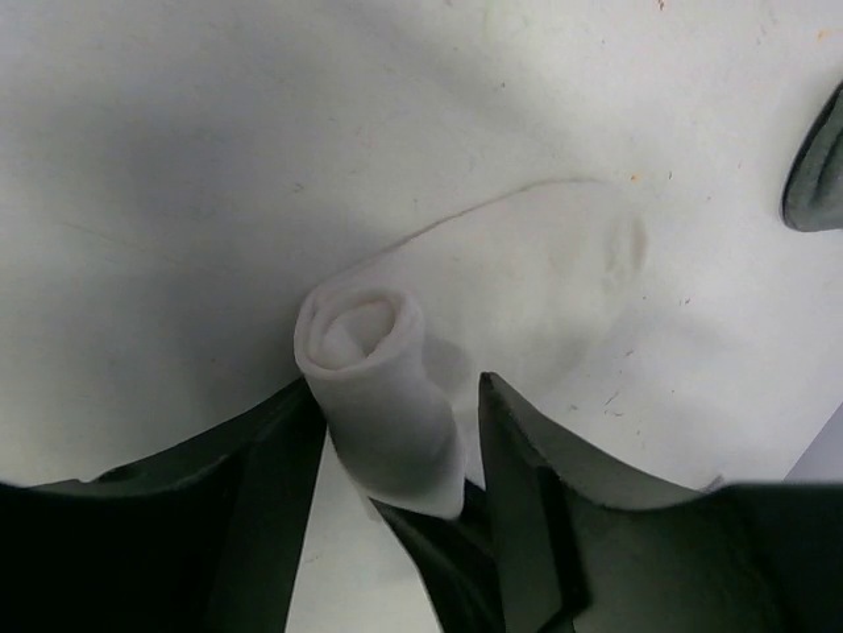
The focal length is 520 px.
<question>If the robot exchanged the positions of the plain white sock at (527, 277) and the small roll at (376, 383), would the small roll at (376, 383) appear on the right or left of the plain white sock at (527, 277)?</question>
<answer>Right</answer>
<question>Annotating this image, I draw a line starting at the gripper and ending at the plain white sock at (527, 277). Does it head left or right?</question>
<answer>Right</answer>
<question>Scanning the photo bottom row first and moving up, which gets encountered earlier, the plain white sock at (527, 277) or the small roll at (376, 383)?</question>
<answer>The small roll</answer>
